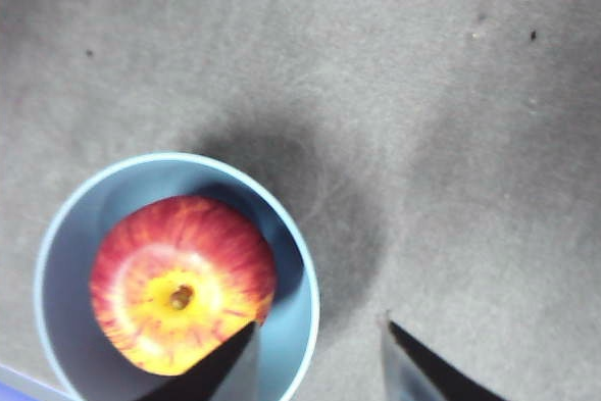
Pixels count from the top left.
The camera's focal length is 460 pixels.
aligned with the apple within 22 mm?
No
what's the in-plane offset to the blue bowl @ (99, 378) from the tool tip's line
102 mm left, 59 mm down
Tell me the distance from the viewpoint to the apple.
Around 179 mm
